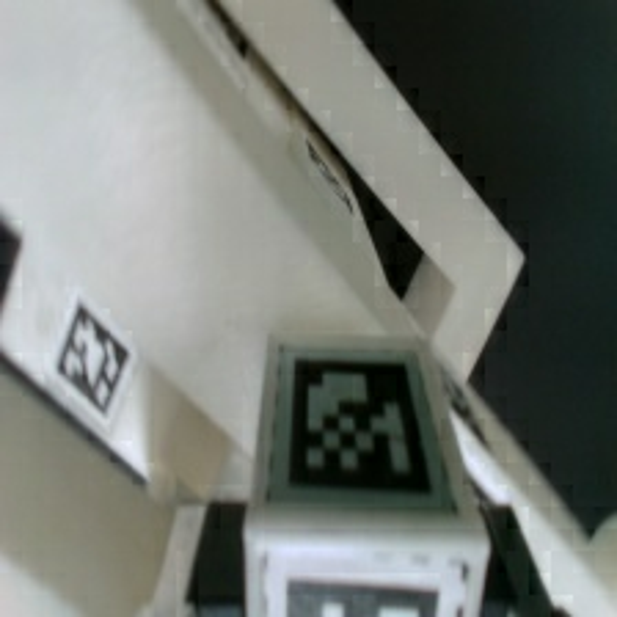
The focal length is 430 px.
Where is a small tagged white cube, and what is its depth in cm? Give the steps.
Location: (362, 505)
Endpoints: (257, 476), (464, 476)
Size in pixels = 464 - 257 = 207 px
Real size ≈ 3.1 cm
Distance = focal length · real size / size in pixels = 430 · 3.1 / 207 = 6.4 cm
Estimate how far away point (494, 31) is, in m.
0.176
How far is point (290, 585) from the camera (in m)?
0.061
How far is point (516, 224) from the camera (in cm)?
19.3
